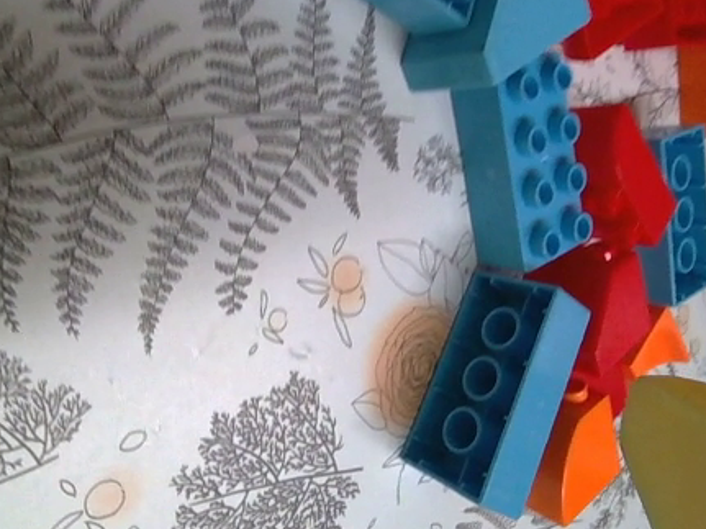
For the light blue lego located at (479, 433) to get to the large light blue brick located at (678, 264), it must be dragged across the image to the right.
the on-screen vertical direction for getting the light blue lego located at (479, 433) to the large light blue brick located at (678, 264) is up
